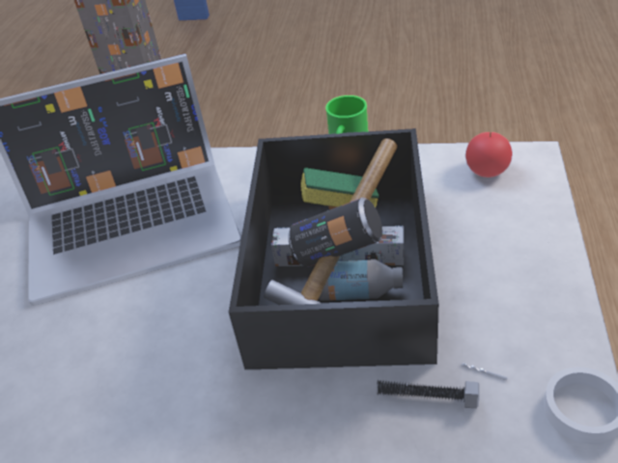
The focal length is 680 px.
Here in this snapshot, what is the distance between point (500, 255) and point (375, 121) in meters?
1.464

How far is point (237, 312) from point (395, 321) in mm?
198

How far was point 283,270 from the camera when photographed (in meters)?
1.054

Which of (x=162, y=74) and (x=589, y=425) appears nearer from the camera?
(x=589, y=425)

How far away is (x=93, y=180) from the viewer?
1219mm

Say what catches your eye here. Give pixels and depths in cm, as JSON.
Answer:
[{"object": "can", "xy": [335, 231], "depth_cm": 92.5}, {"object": "laptop", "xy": [114, 177], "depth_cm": 122.8}, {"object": "bottle", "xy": [360, 281], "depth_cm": 95.5}, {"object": "bolt", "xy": [434, 392], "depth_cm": 84.2}]

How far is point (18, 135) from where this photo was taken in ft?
3.756

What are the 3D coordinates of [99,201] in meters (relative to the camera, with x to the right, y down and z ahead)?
(-0.379, -0.055, 1.224)

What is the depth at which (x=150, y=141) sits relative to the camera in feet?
3.981

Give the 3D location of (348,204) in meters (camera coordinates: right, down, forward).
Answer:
(0.054, -0.037, 0.933)

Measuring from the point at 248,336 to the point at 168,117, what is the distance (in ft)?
1.647

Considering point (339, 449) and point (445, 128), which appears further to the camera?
point (445, 128)

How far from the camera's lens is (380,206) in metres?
1.141

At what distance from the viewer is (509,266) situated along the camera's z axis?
101.2 centimetres

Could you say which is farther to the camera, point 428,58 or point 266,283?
point 428,58

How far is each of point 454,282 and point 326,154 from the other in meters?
0.304

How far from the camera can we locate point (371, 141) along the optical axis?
3.632 feet

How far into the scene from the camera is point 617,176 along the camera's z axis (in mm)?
2063
